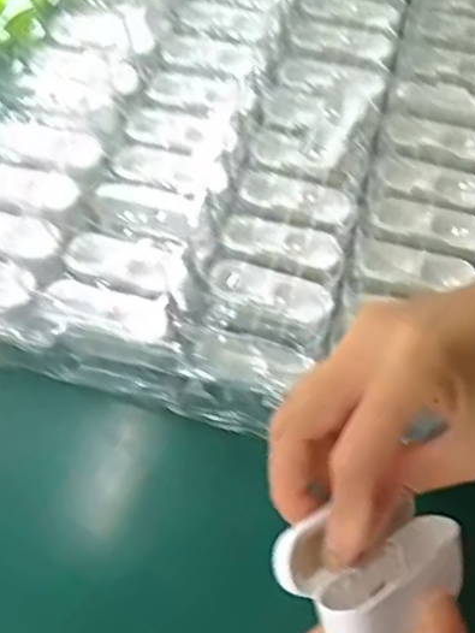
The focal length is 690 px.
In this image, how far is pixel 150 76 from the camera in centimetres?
43.1

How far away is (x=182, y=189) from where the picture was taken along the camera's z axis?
396 millimetres

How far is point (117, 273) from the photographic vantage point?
0.372 m

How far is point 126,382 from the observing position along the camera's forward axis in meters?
0.361

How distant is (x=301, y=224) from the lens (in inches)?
15.03

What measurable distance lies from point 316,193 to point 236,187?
0.149ft

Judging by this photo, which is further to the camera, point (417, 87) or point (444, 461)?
point (417, 87)

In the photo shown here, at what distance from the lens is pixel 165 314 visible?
35.2cm

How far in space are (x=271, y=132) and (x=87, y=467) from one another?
0.983 feet

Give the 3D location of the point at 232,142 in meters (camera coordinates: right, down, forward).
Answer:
(-0.002, -0.101, 0.404)

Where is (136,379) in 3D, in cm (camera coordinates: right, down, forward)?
(-4.9, 3.1, 35.8)

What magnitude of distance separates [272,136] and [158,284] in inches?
4.56

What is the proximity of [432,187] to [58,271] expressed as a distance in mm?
209

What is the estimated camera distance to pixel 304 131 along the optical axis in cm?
40.7

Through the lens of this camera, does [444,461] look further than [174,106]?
No

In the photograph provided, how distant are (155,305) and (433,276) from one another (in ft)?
0.483

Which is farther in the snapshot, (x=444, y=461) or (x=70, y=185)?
(x=70, y=185)

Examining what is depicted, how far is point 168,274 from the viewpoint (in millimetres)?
365

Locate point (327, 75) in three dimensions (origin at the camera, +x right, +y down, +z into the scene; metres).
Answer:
(0.056, -0.149, 0.420)

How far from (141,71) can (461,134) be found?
19.9 cm

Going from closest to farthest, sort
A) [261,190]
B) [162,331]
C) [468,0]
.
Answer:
[162,331] < [261,190] < [468,0]

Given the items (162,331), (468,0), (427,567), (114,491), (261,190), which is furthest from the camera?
(114,491)

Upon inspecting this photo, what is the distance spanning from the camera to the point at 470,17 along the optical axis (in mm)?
443
